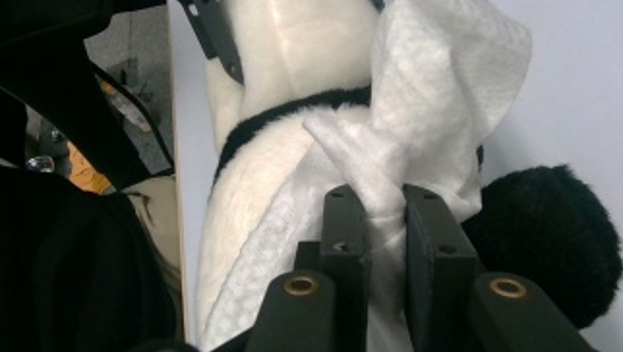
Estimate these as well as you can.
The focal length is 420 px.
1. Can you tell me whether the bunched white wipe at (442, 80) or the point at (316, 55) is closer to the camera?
the bunched white wipe at (442, 80)
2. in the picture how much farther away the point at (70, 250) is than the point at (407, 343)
roughly 10.5 in
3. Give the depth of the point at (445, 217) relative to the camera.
roughly 3.3 in
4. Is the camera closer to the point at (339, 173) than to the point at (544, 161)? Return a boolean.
true
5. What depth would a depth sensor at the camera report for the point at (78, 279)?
roughly 13.8 in
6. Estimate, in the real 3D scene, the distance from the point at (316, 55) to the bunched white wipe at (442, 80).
roughly 3.1 in
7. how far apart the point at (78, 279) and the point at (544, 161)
roughly 14.2 in
